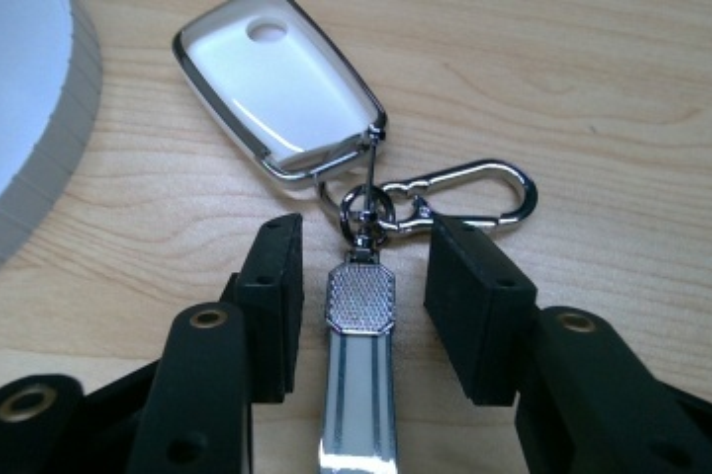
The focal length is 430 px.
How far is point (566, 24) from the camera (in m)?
0.143
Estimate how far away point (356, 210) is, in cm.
11.2
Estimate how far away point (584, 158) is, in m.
0.124
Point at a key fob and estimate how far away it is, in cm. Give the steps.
Position in the image: (283, 93)
Endpoints: (228, 131), (334, 46)
Apparent size = √((334 - 228)² + (131 - 46)²) = 136 px
Real size ≈ 4.0 cm
Depth = focal length × real size / apparent size = 430 × 4.0 / 136 = 12.6 cm
